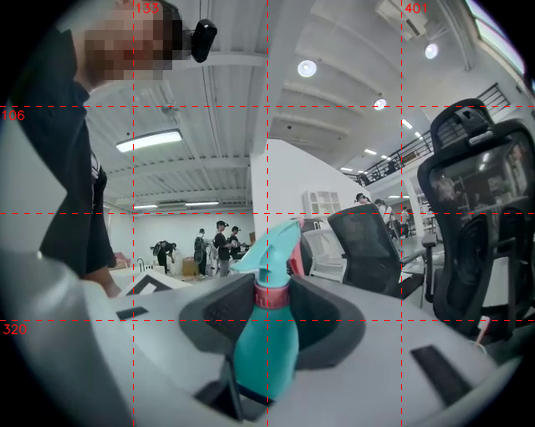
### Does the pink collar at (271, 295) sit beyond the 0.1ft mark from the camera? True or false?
true

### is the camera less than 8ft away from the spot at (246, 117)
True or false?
true

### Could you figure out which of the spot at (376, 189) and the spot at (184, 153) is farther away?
the spot at (376, 189)

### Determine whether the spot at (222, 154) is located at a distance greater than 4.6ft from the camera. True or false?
true

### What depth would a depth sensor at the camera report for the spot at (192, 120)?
about 4.6ft

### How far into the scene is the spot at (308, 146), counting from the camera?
about 15.9ft

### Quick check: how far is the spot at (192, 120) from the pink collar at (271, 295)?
about 7.3ft

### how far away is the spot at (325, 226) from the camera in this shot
about 5.3ft

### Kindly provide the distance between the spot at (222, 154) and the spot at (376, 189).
about 20.5ft

